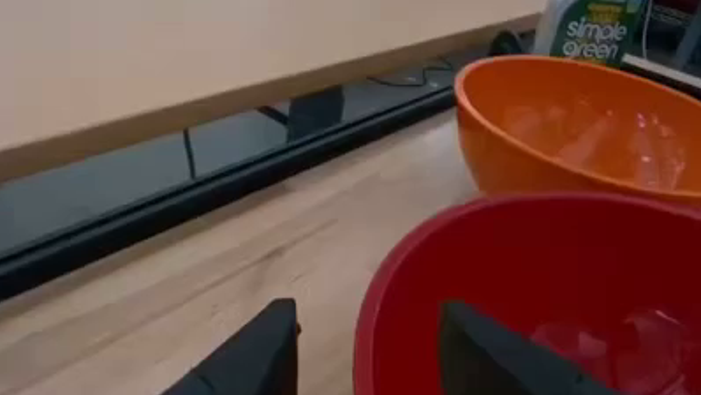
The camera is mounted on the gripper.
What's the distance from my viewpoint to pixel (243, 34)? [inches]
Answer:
25.0in.
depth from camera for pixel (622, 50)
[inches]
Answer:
26.1in.
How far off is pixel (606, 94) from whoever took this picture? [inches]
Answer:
19.8in.
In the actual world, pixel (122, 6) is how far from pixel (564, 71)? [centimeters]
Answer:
48.5cm.
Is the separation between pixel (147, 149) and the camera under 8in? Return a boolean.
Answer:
False
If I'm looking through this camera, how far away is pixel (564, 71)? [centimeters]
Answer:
50.8cm.
